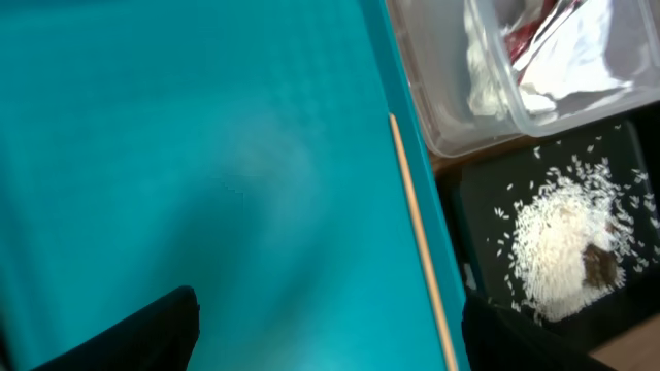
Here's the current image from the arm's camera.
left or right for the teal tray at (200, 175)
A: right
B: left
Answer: B
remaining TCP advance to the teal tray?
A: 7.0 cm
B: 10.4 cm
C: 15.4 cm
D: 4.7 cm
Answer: C
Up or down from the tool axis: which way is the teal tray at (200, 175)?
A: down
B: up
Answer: A
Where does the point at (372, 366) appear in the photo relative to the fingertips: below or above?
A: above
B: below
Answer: B
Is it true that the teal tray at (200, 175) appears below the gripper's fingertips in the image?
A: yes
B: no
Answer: B
